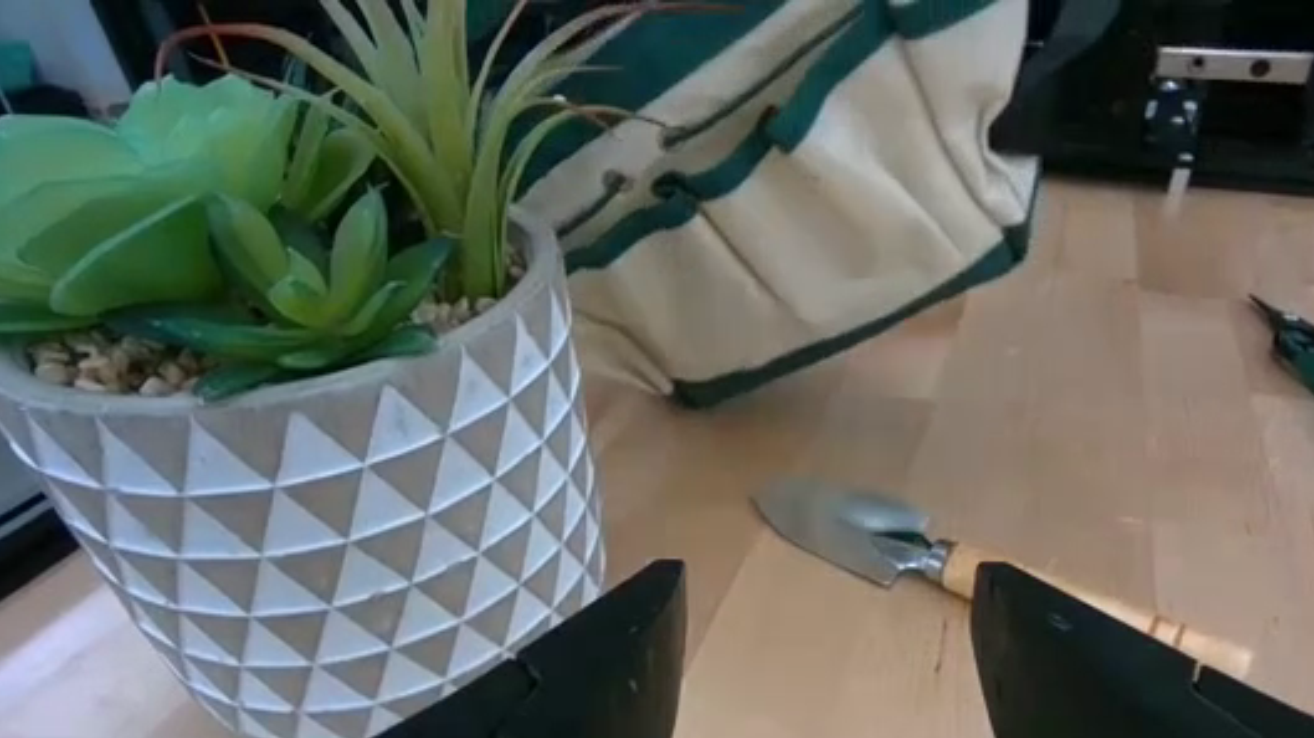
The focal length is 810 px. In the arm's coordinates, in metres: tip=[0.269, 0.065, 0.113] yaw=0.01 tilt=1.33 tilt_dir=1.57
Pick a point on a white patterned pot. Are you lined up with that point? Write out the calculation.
White patterned pot: at (324, 498)
Going straight down, the gripper lands: below the picture
Error right in the picture ≈ -0.099 m
Error up in the picture ≈ 0.054 m
Picture right, in the arm's axes = (cos(yaw), sin(yaw)) = (cos(0.01), sin(0.01)) = (1.000, 0.010)
Picture up, in the arm's axes = (-sin(yaw), cos(yaw)) = (-0.010, 1.000)
Move = error right × picture right + error up × picture up = -0.099 × (1.000, 0.010) + 0.054 × (-0.010, 1.000) = (-0.100, 0.053) m
Goal = tip + move = (0.269, 0.065) + (-0.100, 0.053) = (0.169, 0.118) m
Distance to move = √((-0.100)² + 0.053²) = 0.113 m
Lined up (within 0.02 m)? 0.113 ≥ 0.02, so no
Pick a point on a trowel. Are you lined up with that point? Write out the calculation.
Trowel: at (883, 537)
Going straight down, the gripper lands: below the picture
Error right in the picture ≈ 0.038 m
Error up in the picture ≈ 0.149 m
Picture right, in the arm's axes = (cos(yaw), sin(yaw)) = (cos(0.01), sin(0.01)) = (1.000, 0.010)
Picture up, in the arm's axes = (-sin(yaw), cos(yaw)) = (-0.010, 1.000)
Move = error right × picture right + error up × picture up = 0.038 × (1.000, 0.010) + 0.149 × (-0.010, 1.000) = (0.037, 0.149) m
Goal = tip + move = (0.269, 0.065) + (0.037, 0.149) = (0.306, 0.214) m
Distance to move = √(0.037² + 0.149²) = 0.154 m
Lined up (within 0.02 m)? 0.154 ≥ 0.02, so no
